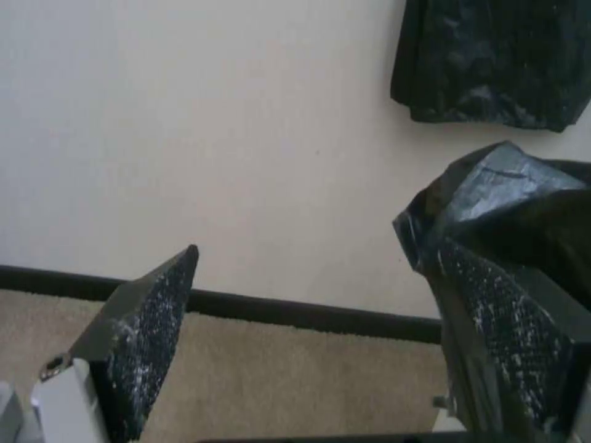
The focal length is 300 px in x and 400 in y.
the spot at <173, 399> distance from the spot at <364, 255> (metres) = 0.43
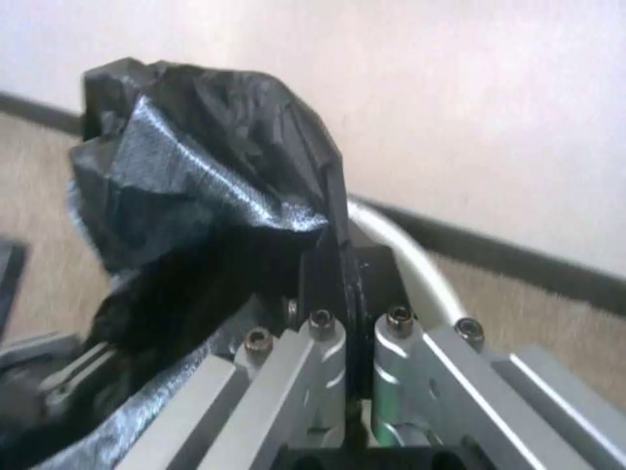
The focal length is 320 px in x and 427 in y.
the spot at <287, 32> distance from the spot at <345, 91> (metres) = 0.10
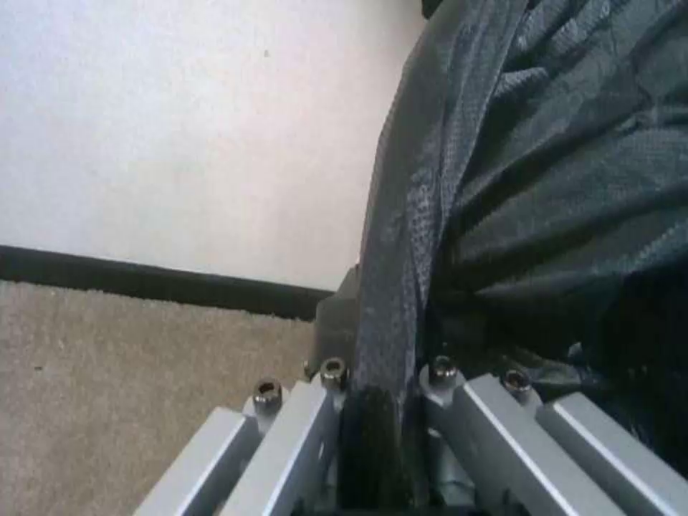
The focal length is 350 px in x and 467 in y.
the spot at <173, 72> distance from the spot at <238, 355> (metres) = 0.32
